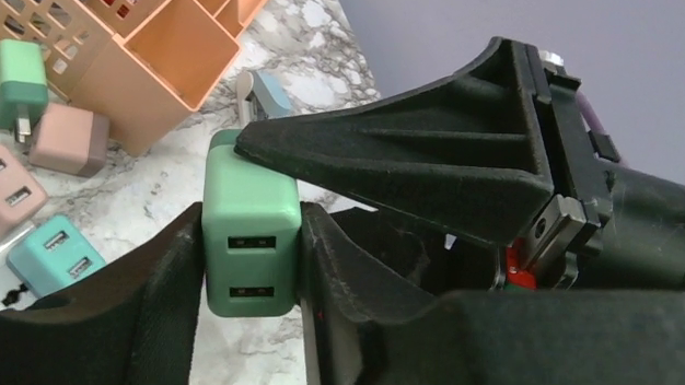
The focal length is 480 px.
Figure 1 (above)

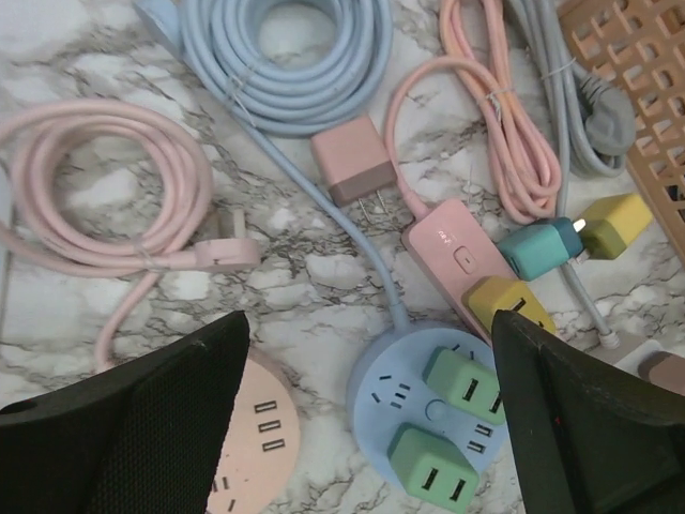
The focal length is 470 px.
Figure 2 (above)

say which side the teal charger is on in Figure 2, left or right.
right
